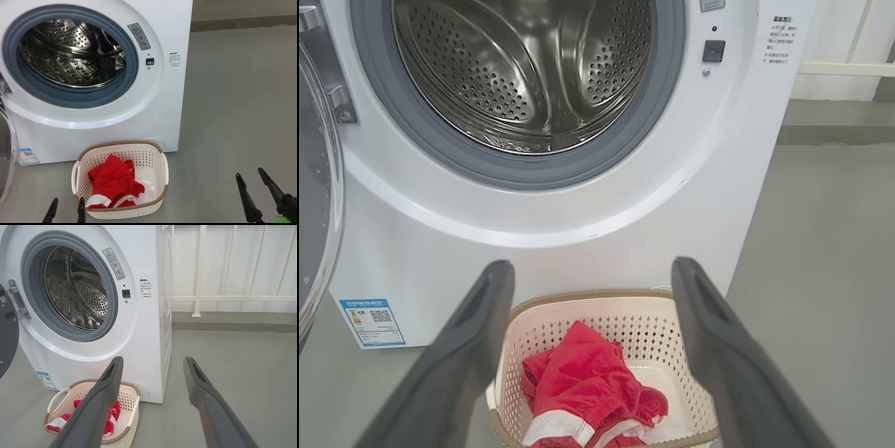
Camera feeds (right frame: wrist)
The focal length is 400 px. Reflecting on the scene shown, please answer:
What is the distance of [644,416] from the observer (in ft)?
1.553

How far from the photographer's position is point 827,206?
996 millimetres

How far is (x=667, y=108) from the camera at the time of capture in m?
0.459

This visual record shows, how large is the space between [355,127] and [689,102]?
14.74 inches

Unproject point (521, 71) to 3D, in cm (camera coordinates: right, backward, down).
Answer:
(-14.4, -74.5, -28.9)

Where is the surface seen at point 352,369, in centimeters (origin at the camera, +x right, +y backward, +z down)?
(-38.0, -61.6, 22.7)

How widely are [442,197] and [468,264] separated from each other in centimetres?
9.9

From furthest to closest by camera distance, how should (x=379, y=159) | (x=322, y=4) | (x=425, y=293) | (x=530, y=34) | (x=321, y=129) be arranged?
(x=530, y=34), (x=425, y=293), (x=379, y=159), (x=322, y=4), (x=321, y=129)

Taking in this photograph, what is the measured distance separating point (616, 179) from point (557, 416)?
27.5cm

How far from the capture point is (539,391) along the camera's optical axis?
19.17 inches

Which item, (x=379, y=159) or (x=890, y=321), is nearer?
(x=379, y=159)

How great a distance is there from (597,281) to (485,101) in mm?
433

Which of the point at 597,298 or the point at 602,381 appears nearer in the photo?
the point at 602,381

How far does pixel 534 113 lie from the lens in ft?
2.606

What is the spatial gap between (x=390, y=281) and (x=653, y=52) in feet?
1.467

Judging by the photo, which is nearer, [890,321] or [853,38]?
[890,321]

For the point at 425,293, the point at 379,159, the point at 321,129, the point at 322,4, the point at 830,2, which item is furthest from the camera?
the point at 830,2

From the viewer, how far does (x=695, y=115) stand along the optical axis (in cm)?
46.3

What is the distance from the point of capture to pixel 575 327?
0.558 meters

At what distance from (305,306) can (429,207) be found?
22.8cm

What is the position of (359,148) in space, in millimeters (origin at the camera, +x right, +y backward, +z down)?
(-268, -438, -84)

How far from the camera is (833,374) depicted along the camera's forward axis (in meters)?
0.624

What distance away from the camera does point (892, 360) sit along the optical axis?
0.645 m
